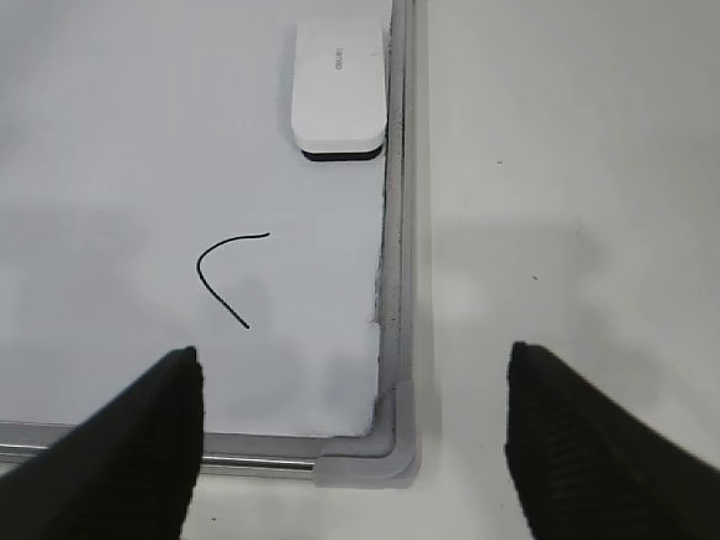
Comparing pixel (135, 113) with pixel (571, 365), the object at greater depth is pixel (135, 113).
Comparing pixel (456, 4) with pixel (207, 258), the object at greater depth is pixel (456, 4).
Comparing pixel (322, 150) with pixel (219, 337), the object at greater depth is pixel (322, 150).
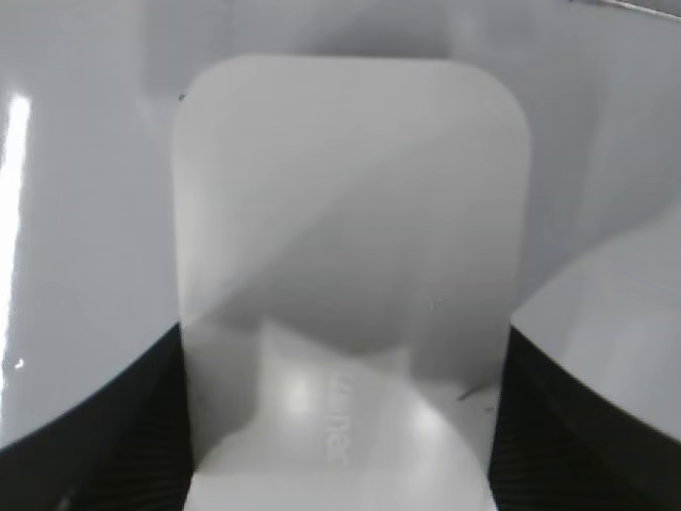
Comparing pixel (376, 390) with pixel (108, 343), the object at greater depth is pixel (108, 343).
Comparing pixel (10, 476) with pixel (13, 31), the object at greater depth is pixel (13, 31).
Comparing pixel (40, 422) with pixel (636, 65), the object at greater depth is pixel (40, 422).
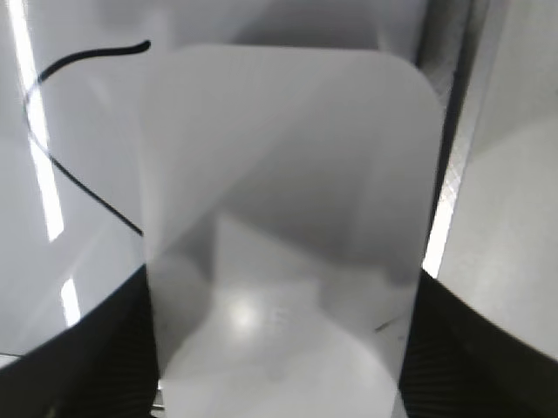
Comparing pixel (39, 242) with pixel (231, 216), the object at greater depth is pixel (39, 242).
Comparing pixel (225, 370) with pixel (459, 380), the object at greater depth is pixel (225, 370).
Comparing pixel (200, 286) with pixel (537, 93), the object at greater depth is pixel (537, 93).
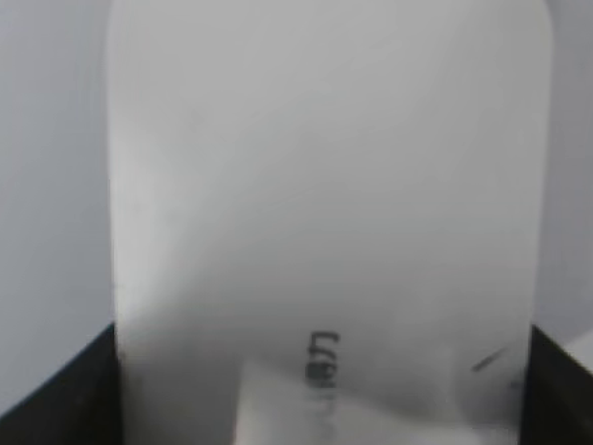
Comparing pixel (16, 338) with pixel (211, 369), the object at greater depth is pixel (16, 338).
